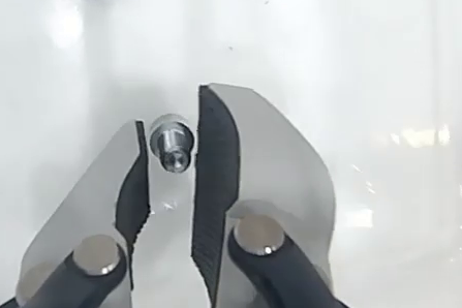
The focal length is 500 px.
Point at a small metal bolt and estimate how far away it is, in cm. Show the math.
Position in the image: (171, 152)
Opposite edges: (171, 115), (171, 173)
Size in pixels = 173 - 115 = 58 px
True size ~ 1.4 cm
Depth = focal length * true size / size in pixels = 500 * 1.4 / 58 = 12.1 cm
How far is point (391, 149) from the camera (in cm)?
16.1
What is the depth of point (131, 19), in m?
0.141
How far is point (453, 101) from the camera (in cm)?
16.0
